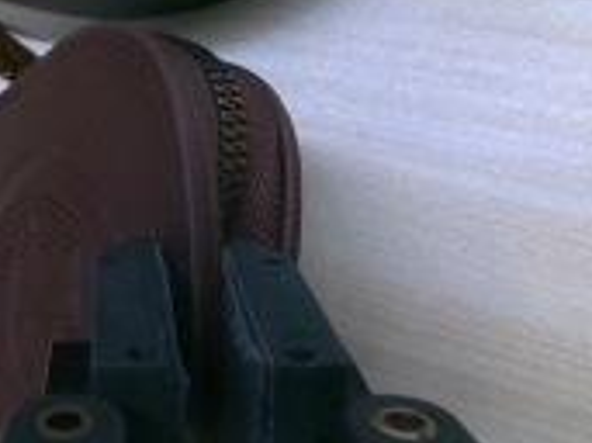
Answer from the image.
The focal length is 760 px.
The estimated depth of point column 133, row 278 from the camera is 9.3 centimeters.
Looking at point column 451, row 406 and point column 133, row 46, the camera sits closer to point column 133, row 46.
Comparing point column 264, row 413 with the brown pouch located at column 81, row 212, the nearer to the camera is point column 264, row 413.
Point column 230, row 67 and point column 455, row 143 differ in depth, and the closer of them is point column 230, row 67.
The actual distance between point column 264, row 413 and the brown pouch located at column 81, row 212 is close to 6.3 centimeters.
The direct distance between point column 133, row 278 and point column 431, row 423 works out to 3.9 centimeters.
The estimated distance from point column 451, row 406 to point column 133, row 46 is 9.9 centimeters.
From the viewpoint of this photo, point column 431, row 423 is 7.5 centimeters away.
